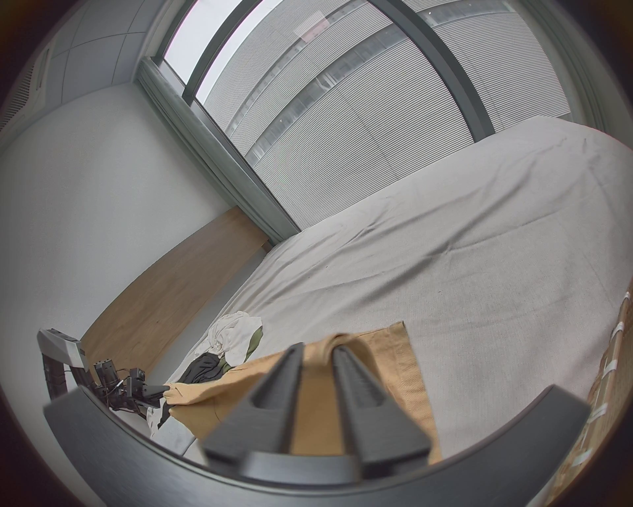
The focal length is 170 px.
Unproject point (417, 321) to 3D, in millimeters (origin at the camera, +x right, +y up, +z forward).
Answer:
(141, -92, 206)

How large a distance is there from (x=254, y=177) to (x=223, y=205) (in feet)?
1.158

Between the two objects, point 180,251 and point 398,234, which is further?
point 180,251

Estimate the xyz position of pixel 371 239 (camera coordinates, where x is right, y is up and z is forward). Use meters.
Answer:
(0.157, 0.044, 0.476)

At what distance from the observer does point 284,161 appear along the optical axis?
3.641ft

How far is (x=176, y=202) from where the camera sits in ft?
3.180

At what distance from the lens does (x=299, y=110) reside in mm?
872

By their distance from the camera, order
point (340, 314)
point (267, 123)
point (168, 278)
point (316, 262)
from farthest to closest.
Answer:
1. point (267, 123)
2. point (168, 278)
3. point (316, 262)
4. point (340, 314)

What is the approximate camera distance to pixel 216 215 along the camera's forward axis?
3.915ft

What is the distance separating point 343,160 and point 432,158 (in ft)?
1.705

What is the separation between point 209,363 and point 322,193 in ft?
3.625

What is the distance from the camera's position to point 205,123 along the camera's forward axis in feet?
3.143

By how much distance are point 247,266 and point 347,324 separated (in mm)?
1118

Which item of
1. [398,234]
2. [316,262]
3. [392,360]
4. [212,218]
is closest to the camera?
[392,360]

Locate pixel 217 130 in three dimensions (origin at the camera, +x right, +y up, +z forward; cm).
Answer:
(-77.7, 97.8, 104.5)

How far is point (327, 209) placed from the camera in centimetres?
118.3

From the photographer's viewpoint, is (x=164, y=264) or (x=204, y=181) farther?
(x=204, y=181)

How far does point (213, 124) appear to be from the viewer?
1021 mm

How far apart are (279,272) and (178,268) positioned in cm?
65.6

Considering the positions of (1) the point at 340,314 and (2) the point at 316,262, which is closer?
(1) the point at 340,314

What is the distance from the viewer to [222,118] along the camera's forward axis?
3.406ft

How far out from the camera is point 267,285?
2.403 ft

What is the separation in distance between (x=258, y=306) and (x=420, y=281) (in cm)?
55.0
